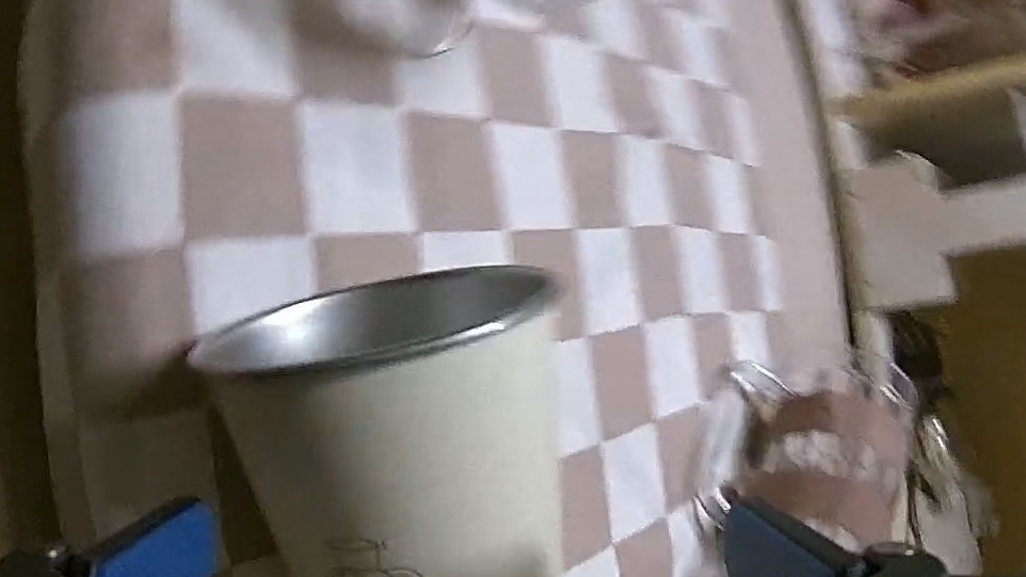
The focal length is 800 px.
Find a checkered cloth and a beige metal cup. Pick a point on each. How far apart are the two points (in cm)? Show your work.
Checkered cloth: pixel (230, 160), depth ≈ 19.6 cm
Beige metal cup: pixel (390, 415), depth ≈ 13.9 cm
Difference across the image ≈ 7.5 cm
Depth difference = 19.6 − 13.9 = 5.7 cm
Straight-line distance = √(difference across the image² + depth difference²) = √(7.5² + 5.7²) = 9.4 cm
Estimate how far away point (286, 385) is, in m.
0.139
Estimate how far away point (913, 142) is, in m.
0.715
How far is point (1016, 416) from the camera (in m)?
0.766
